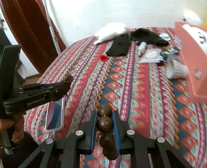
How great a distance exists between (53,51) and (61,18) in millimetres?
491

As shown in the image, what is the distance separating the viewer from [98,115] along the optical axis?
0.12m

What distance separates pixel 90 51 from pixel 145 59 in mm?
322

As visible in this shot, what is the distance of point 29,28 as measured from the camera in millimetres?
826

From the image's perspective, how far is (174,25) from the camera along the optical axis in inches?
21.07

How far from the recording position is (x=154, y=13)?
0.54 m

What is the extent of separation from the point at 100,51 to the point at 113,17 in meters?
0.42

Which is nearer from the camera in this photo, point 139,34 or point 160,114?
point 160,114

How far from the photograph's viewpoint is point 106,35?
53.0 centimetres

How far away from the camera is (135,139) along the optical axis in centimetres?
6.4

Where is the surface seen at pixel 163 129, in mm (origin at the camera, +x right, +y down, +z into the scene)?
(136, 102, 178)

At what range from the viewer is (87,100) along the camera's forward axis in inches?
11.89

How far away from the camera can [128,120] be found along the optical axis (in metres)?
0.22

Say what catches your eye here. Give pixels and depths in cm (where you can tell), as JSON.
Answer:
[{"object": "white plush toy", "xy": [204, 42]}, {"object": "ribbed white cup", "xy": [177, 70], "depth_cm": 22.6}, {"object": "white cloth", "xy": [112, 30], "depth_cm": 52.5}, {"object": "clear case", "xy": [55, 114]}, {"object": "clear flat packet", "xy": [151, 56]}, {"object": "small metallic tube", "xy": [142, 46], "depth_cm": 38.2}]

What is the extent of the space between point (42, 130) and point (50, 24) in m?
0.94

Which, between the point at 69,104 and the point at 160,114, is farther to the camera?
the point at 69,104

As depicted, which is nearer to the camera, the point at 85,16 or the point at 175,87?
the point at 175,87

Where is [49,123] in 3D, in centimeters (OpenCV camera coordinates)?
(-18.0, 13.0, 27.8)
